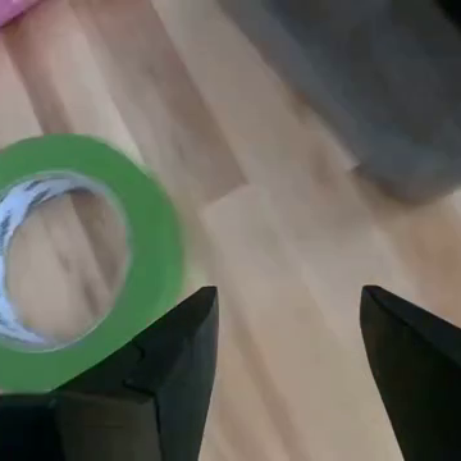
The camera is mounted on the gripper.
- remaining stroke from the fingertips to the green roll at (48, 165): 10.2cm
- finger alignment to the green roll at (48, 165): 11.2cm left and 1.5cm up
